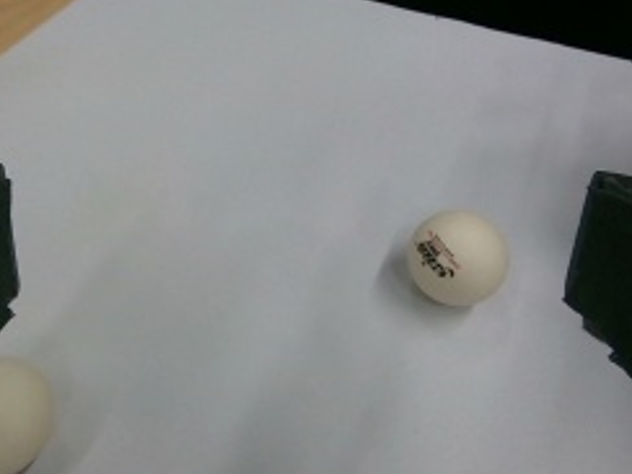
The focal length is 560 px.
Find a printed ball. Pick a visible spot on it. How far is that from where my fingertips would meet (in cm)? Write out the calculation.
Where the fingertips would meet: pixel (289, 201), depth ≈ 11.2 cm
Printed ball: pixel (459, 257), depth ≈ 21.6 cm
Forward = object depth - fingertip depth = 21.6 - 11.2 = 10.4 cm
Right of the fingertips ≈ 7.6 cm
Down from the fingertips ≈ 2.8 cm
Total distance = √(forward² + right² + down²) = √(10.4² + 7.6² + 2.8²) = 13.2 cm
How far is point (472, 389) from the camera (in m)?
0.22
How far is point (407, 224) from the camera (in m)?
0.27
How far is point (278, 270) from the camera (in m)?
0.26
